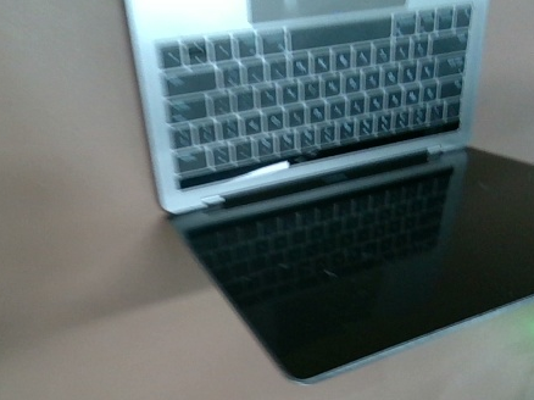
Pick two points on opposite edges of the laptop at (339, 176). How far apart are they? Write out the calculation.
True size: about 25.0 cm
Opposite edges: (154, 176), (462, 176)
Apparent size = 462 - 154 = 308 px
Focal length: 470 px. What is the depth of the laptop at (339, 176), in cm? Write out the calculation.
Distance from the camera = focal length * true size / apparent size = 470 * 25.0 / 308 = 38.1 cm
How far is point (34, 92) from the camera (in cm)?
30.9
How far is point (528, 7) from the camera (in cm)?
41.5
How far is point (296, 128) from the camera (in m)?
0.378
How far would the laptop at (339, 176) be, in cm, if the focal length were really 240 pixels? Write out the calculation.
Distance from the camera = focal length * true size / apparent size = 240 * 25.0 / 308 = 19.5 cm
